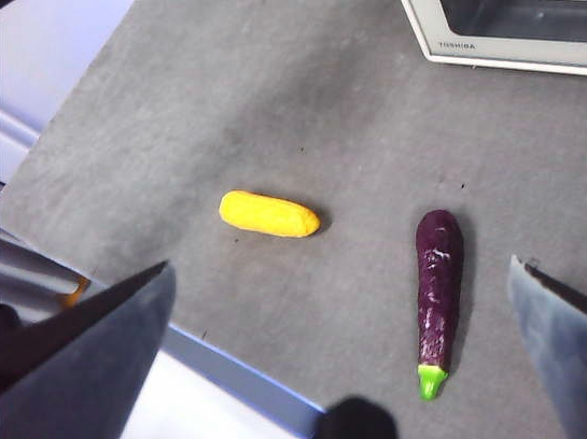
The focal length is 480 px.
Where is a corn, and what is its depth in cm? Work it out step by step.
Position in the image: (267, 214)
Edges: (266, 233), (273, 197)
Size in pixels = sqrt((273 - 266)^2 + (233 - 197)^2) = 37 px
Actual size: about 4.2 cm
Distance from the camera = focal length * actual size / size in pixels = 480 * 4.2 / 37 = 54.5 cm
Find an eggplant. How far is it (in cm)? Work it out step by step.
Position in the image: (437, 283)
Edges: (439, 210), (439, 390)
Size in pixels = 390 - 210 = 180 px
Actual size: about 16.0 cm
Distance from the camera = focal length * actual size / size in pixels = 480 * 16.0 / 180 = 42.7 cm
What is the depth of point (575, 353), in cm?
10.4
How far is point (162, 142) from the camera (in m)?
0.730
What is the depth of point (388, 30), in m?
0.650
